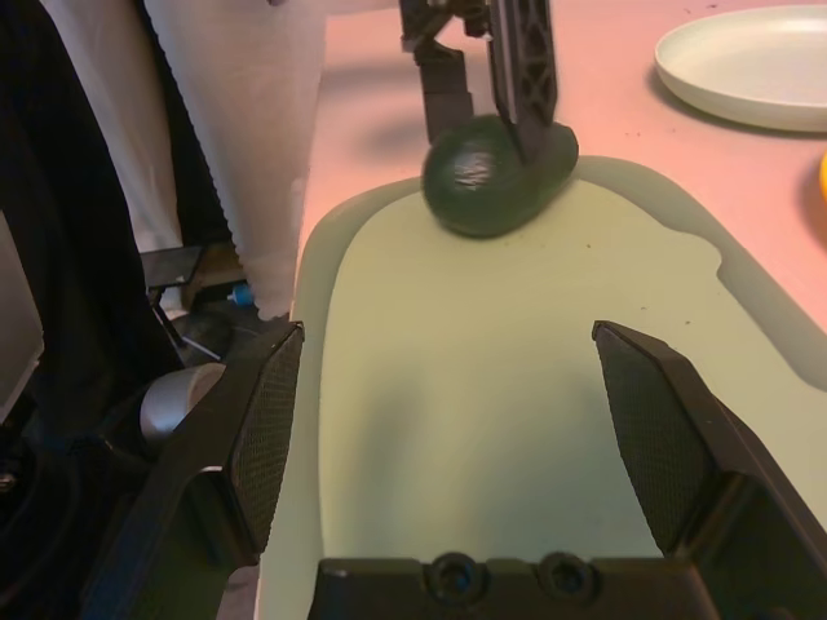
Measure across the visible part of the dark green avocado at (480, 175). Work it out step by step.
Real size: about 7.3 cm
Edges: (424, 168), (561, 187)
Size in pixels = sqrt((561 - 424)^2 + (187 - 168)^2) = 138 px
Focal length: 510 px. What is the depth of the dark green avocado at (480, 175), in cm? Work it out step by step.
Distance from the camera = focal length * real size / size in pixels = 510 * 7.3 / 138 = 27.0 cm
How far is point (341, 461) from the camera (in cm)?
18.3
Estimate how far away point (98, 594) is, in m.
0.062
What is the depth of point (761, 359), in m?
0.191
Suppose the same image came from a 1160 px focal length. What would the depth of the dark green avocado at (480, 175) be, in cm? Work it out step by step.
Distance from the camera = focal length * real size / size in pixels = 1160 * 7.3 / 138 = 61.4 cm
